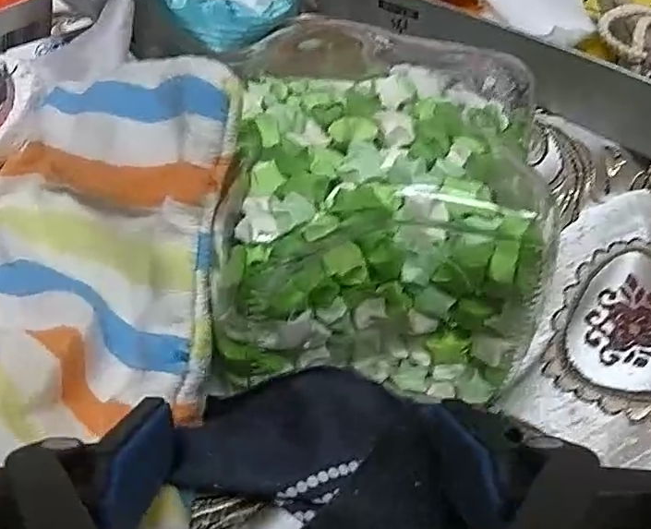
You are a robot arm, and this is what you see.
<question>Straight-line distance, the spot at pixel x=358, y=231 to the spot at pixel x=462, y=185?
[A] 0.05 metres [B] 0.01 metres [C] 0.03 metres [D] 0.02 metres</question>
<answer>C</answer>
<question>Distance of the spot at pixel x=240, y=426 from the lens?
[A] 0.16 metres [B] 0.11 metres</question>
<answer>A</answer>
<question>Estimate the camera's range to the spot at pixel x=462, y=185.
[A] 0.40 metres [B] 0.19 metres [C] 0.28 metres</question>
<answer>B</answer>
